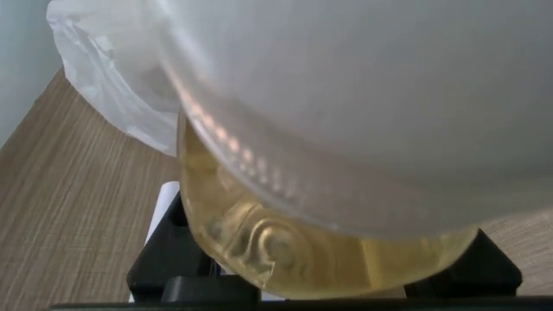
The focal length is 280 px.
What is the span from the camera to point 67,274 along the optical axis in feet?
0.533

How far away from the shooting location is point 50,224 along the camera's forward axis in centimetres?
17.5

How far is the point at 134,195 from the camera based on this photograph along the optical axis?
0.205 m

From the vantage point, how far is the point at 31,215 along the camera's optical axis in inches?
6.89

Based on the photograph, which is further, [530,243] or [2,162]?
[530,243]

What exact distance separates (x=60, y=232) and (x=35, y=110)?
0.367 feet

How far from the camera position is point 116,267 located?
17.3 centimetres

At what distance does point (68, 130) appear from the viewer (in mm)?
220

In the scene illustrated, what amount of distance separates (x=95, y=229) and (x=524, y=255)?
350 millimetres

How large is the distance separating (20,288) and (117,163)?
0.308ft

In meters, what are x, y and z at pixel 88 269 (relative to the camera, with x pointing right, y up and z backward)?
(-0.113, -0.069, -0.168)

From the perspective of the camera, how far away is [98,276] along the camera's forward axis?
0.548 ft

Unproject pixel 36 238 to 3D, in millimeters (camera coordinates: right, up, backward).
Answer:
(-145, -50, -168)

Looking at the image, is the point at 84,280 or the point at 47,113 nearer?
the point at 84,280

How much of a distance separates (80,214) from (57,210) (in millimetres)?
14

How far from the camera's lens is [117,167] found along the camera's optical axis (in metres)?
0.215

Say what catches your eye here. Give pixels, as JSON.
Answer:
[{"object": "bottle", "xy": [328, 173]}]

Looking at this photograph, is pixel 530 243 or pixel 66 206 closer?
pixel 66 206
